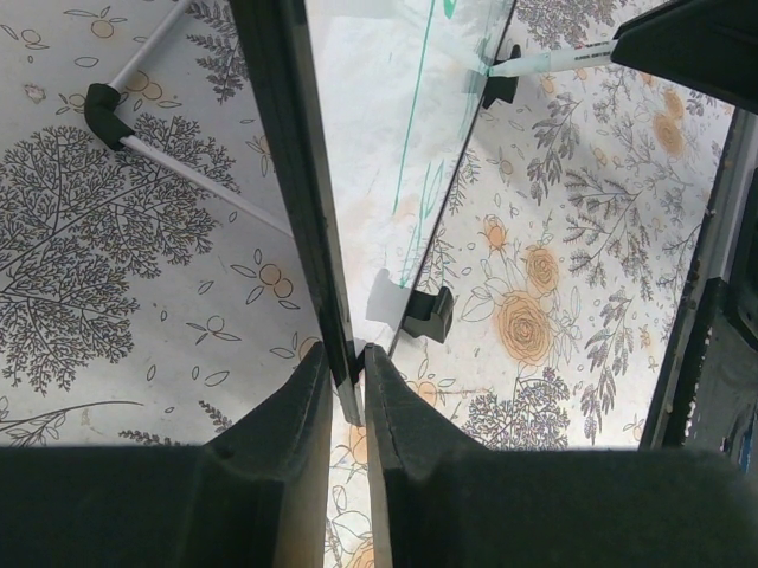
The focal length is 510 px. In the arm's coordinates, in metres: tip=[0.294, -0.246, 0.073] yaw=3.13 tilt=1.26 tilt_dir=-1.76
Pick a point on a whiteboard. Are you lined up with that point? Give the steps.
Whiteboard: at (402, 52)
Spot straight below the gripper: (276, 383)
Error right in the image ≈ -0.026 m (as if seen from straight overhead; perspective puts the point's pixel right of the landing spot)
Error up in the image ≈ 0.039 m
Image right, in the arm's axes = (cos(yaw), sin(yaw)) = (cos(3.13), sin(3.13)) = (-1.000, 0.012)
Image up, in the arm's axes = (-sin(yaw), cos(yaw)) = (-0.012, -1.000)
Move = error right × image right + error up × image up = -0.026 × (-1.000, 0.012) + 0.039 × (-0.012, -1.000) = (0.026, -0.039) m
New position = tip + move = (0.294, -0.246) + (0.026, -0.039) = (0.320, -0.285) m
Length of the move = √(0.026² + (-0.039)²) = 0.047 m
Lined up (within 0.02 m)? 0.047 ≥ 0.02, so no
